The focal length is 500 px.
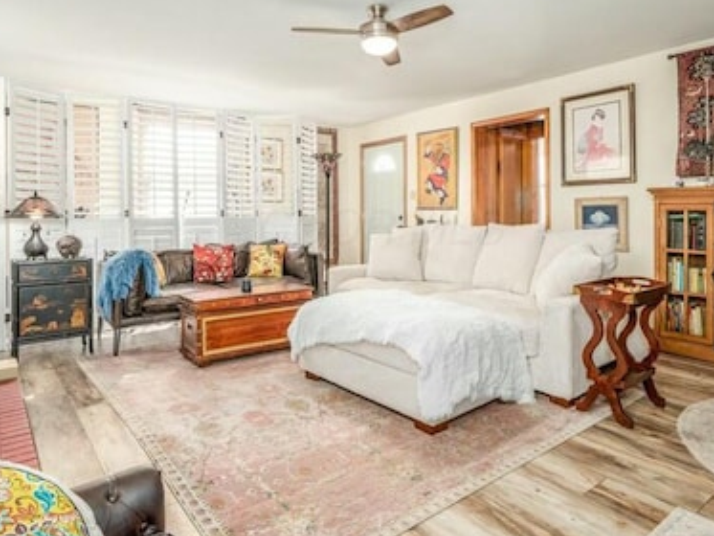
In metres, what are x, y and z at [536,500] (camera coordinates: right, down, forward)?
(0.75, 0.96, 2.14)

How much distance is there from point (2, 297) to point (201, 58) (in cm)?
292

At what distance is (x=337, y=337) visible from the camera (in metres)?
3.21

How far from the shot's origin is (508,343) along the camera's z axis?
3.02m

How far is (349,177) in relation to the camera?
7.74 m

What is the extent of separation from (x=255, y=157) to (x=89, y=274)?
2.44m

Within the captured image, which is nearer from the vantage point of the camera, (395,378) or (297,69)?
(395,378)

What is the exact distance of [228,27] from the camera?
3.49 metres

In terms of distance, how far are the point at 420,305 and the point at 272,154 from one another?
391 cm

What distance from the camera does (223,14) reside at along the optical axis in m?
3.26

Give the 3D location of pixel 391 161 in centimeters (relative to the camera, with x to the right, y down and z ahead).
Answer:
(50, -152, 690)

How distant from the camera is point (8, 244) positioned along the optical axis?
491 cm

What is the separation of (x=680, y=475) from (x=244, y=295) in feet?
10.4

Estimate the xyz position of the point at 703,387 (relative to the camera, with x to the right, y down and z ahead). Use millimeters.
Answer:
(2302, 780, 3283)

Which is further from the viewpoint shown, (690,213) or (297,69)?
(297,69)

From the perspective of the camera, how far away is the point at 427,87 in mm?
5146

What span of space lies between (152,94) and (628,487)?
551cm

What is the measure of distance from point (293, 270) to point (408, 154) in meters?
2.44

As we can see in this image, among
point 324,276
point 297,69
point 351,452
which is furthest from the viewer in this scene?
point 324,276

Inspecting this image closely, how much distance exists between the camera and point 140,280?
4.52 metres

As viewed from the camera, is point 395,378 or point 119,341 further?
point 119,341

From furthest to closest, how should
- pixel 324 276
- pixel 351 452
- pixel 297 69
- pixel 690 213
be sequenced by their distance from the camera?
pixel 324 276 → pixel 297 69 → pixel 690 213 → pixel 351 452

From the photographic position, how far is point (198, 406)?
128 inches
